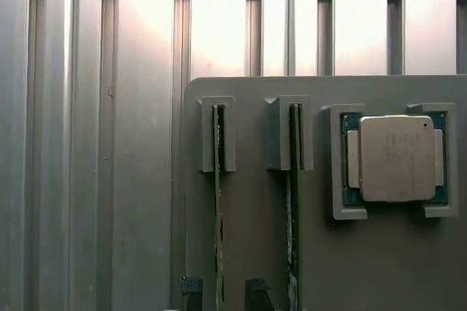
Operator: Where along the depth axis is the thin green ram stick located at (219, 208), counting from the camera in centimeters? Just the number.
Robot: 17.4
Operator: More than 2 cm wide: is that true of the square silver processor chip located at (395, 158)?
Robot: yes
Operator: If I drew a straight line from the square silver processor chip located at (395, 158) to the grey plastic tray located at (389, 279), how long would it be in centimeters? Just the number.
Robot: 6.6
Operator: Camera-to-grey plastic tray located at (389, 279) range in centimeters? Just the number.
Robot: 18.8
